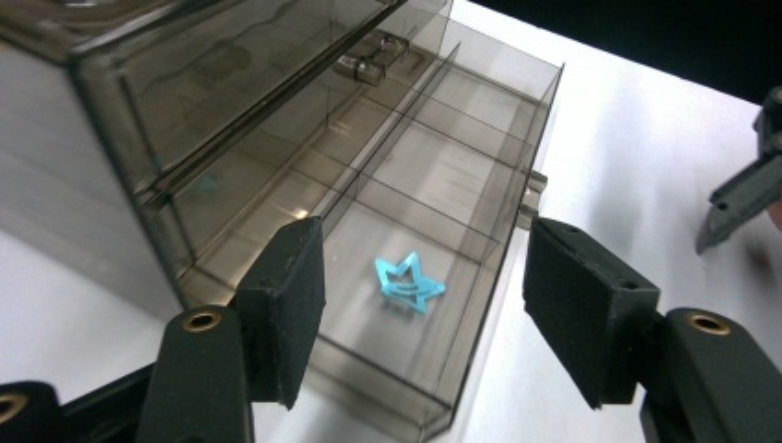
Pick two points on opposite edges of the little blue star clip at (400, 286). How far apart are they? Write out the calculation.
Real size: about 1.8 cm
Edges: (388, 298), (420, 269)
Size in the image = sqrt((420 - 388)^2 + (298 - 269)^2) = 43 px
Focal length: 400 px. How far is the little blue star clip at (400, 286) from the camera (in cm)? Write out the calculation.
Distance from the camera = focal length * real size / size in the image = 400 * 1.8 / 43 = 16.7 cm
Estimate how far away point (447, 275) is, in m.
0.17
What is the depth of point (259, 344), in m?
0.07
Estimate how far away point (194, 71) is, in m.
0.08
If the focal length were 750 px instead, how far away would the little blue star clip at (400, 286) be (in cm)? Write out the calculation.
Distance from the camera = focal length * real size / size in the image = 750 * 1.8 / 43 = 31.4 cm
